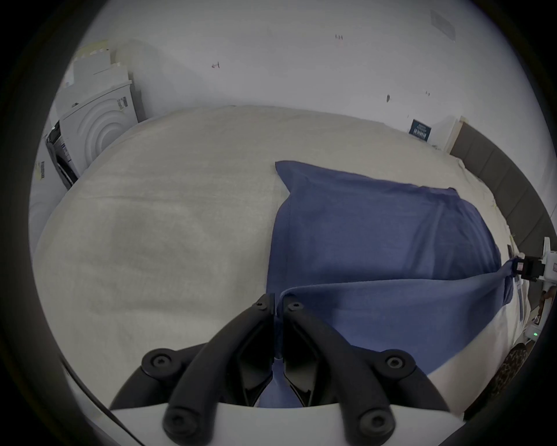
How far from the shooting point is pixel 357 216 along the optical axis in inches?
8.49

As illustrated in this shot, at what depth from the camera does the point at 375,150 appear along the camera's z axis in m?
0.398

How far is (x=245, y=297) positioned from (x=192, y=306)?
0.058 metres

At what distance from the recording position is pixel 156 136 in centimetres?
42.5

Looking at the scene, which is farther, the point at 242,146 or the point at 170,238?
the point at 242,146

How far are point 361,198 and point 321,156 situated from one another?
0.447ft

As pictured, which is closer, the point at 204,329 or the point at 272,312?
the point at 272,312

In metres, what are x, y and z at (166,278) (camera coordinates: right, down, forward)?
(-0.129, 0.063, 0.153)

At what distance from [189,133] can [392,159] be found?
0.611m

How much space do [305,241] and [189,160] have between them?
0.295 meters

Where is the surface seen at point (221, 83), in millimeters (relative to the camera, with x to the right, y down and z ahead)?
(-327, -795, 673)

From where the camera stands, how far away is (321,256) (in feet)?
0.589

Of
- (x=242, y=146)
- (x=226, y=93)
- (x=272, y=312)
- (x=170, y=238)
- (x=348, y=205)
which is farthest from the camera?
(x=226, y=93)

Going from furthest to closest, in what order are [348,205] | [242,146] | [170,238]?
[242,146] → [348,205] → [170,238]

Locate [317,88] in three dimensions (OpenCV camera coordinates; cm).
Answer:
(20.4, -72.5, 66.9)

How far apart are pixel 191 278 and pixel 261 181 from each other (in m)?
0.179

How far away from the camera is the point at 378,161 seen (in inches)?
13.64

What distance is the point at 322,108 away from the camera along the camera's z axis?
750 millimetres

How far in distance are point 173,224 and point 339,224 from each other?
22.5 cm

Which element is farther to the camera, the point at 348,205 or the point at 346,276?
the point at 348,205

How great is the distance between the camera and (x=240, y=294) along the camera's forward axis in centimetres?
15.2

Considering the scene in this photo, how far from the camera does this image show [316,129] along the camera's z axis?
45.6 cm

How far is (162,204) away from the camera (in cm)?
22.3
